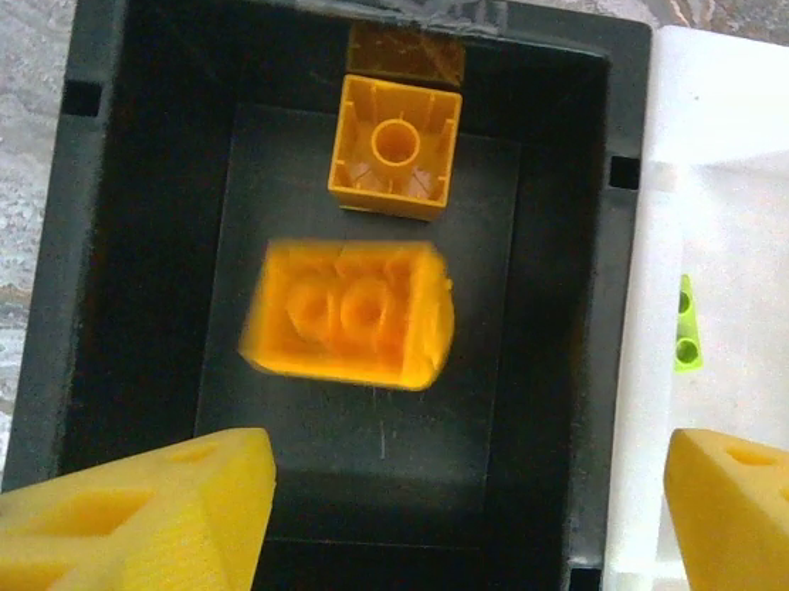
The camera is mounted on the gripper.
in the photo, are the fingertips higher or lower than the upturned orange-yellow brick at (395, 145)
Lower
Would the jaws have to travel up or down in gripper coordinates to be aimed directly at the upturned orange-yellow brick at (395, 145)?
Up
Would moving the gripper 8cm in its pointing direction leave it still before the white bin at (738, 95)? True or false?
False
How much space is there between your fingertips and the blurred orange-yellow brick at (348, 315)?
7.2cm
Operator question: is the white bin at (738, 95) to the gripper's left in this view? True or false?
False
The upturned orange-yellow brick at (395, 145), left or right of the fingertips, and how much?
2.1cm left
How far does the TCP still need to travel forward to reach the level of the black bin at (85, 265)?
2.6cm
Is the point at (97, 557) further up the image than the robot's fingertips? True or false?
False
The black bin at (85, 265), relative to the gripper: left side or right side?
Left
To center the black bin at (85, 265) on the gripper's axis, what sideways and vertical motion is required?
7.5cm left / 2.3cm up
